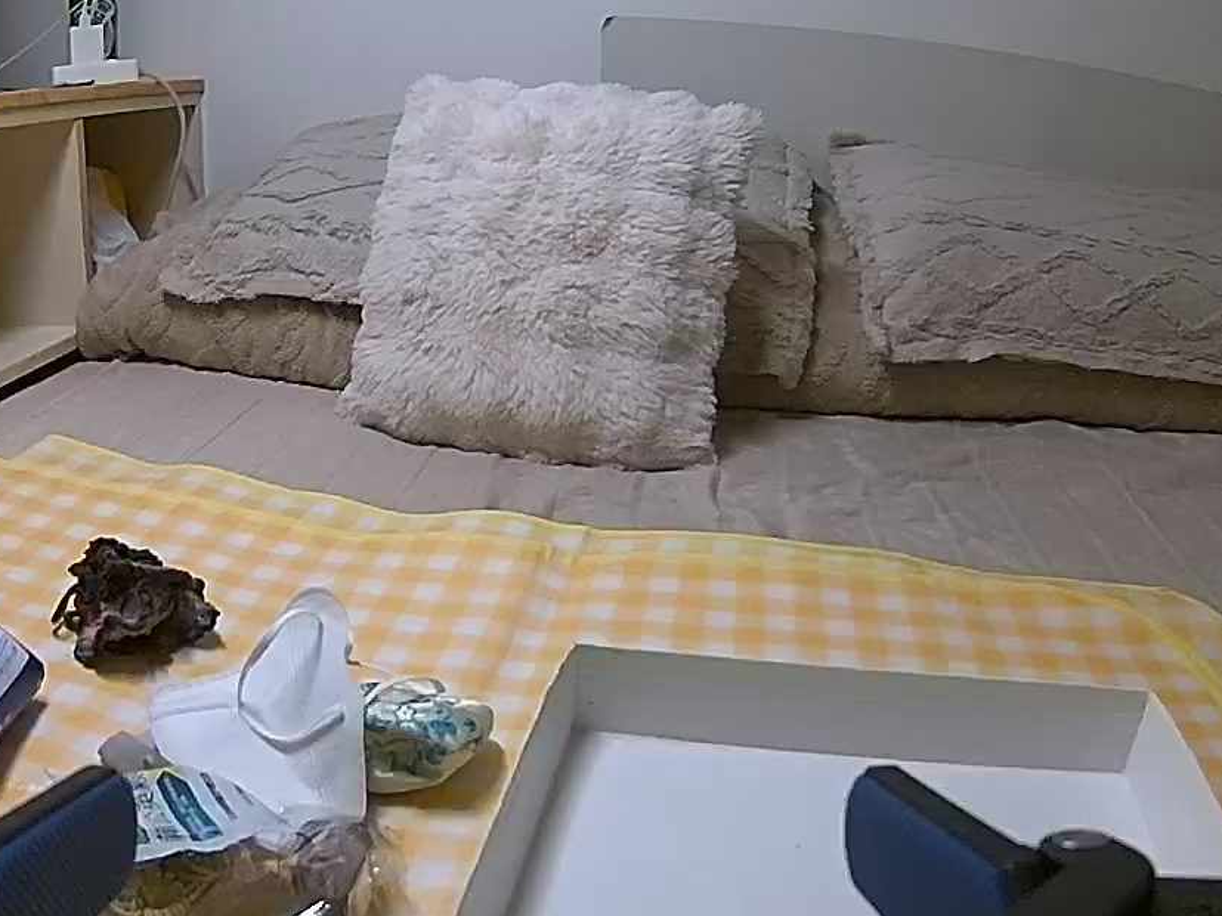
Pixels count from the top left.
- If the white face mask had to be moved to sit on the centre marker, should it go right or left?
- Right.
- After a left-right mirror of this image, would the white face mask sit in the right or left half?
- Right.
